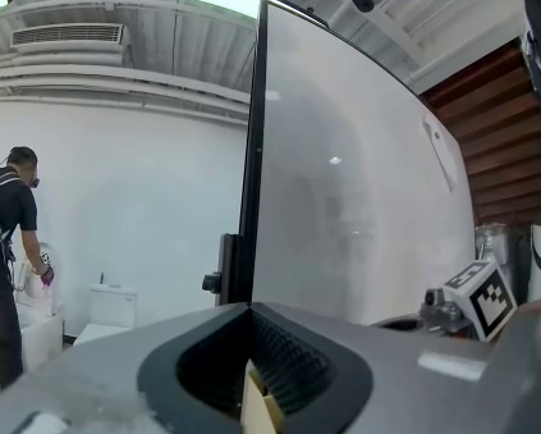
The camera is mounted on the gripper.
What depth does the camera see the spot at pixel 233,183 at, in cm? Close to 204.8 cm.
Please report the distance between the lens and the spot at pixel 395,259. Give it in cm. Around 36.6 cm.
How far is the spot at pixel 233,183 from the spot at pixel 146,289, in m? About 1.398 m.
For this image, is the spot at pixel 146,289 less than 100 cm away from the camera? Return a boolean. False
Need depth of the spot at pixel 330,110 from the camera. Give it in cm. 32.6 cm.
